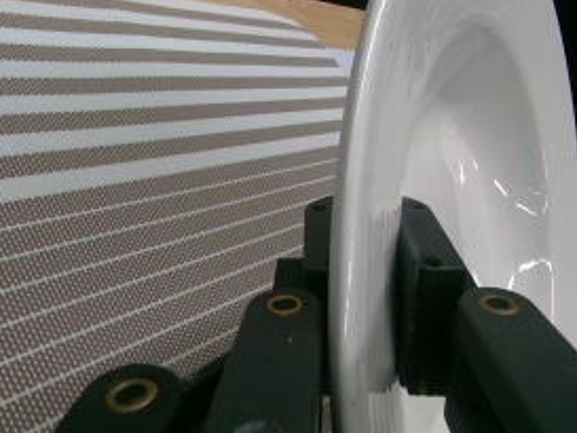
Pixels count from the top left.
[INFO] camera range to pixel (51,13): 269 mm
[INFO] deeper of pixel (356,227) and the plate located at (459,110): the plate located at (459,110)
[INFO] pixel (17,402) depth value: 159 mm
[INFO] line length the plate located at (459,110) to pixel (197,140): 155 mm
[INFO] pixel (497,250) camera depth: 193 mm
